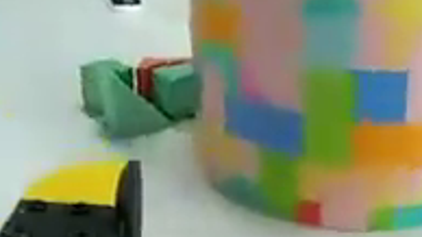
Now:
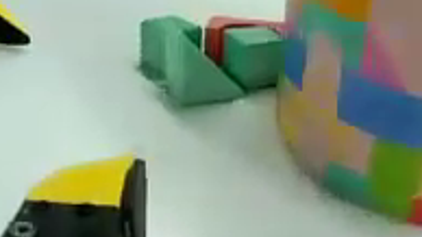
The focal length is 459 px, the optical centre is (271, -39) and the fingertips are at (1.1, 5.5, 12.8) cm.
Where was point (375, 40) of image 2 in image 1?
[246, 65]
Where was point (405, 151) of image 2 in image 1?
[284, 160]
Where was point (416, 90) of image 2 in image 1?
[283, 105]
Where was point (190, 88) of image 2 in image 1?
[123, 121]
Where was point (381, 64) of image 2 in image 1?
[253, 85]
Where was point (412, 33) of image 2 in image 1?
[273, 57]
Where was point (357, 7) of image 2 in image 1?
[230, 39]
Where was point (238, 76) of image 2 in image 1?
[165, 108]
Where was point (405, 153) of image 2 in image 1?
[285, 162]
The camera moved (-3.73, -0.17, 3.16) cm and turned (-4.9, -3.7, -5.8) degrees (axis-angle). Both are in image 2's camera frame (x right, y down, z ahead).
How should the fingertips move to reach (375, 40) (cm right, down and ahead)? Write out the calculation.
Same point in image 1: (246, 65)
Lens distortion: small
With the camera's turn undone = (246, 65) rotated by (4.9, 3.7, 5.8) degrees = (268, 23)
Parallax in x = 268 - 375 = -107 px
Pixels from centre = 268 - 271 = -3 px
Depth = (focal length * move right - pixels from centre * move ahead) / parallax = (459 * (-3.73) - (-3) * 3.16) / (-107) = (-1712.07 - (-9.48)) / (-107) = -1702.59 / (-107) = 15.9 cm
Right of the camera = (x - centre x) * depth / focal length = (375 - 271) * 15.9 / 459 = 3.6 cm
Down from the camera = (y - centre y) * depth / focal length = (40 - (-39)) * 15.9 / 459 = 2.7 cm
Offset = (right, down, depth) - fingertips = (3.6, 2.7, 15.9) - (1.1, 5.5, 12.8) = (2.5, -2.8, 3.1) cm
Between the fingers? no
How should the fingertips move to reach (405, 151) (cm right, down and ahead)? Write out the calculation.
Same point in image 1: (284, 160)
Lens distortion: too large to triangulate
Depth: about 14.8 cm
Right of the camera: about 4.8 cm
Down from the camera: about 6.7 cm
Offset = (right, down, depth) - fingertips = (4.8, 6.7, 14.8) - (1.1, 5.5, 12.8) = (3.7, 1.2, 2.0) cm
Between the fingers? no
